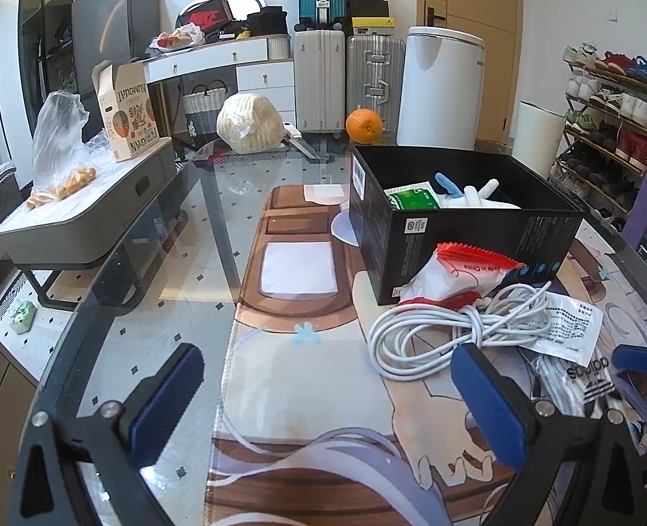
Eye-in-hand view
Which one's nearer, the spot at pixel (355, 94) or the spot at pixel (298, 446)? The spot at pixel (298, 446)
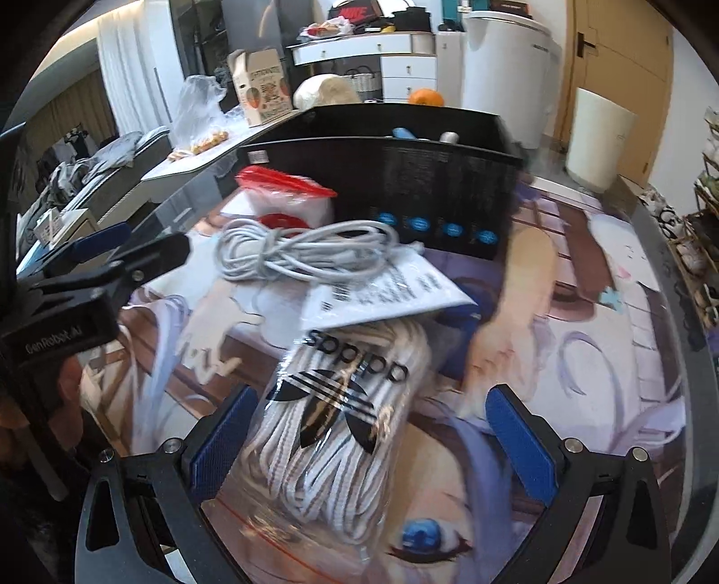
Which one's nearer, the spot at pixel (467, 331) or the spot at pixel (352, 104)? The spot at pixel (467, 331)
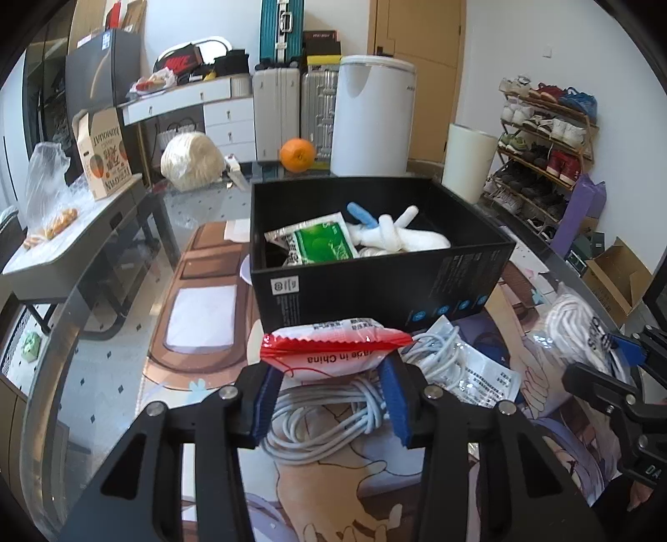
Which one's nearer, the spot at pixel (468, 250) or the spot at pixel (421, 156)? The spot at pixel (468, 250)
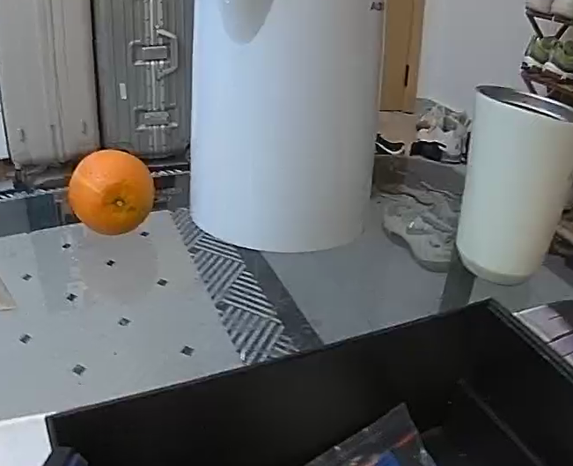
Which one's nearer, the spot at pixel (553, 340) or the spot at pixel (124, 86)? The spot at pixel (553, 340)
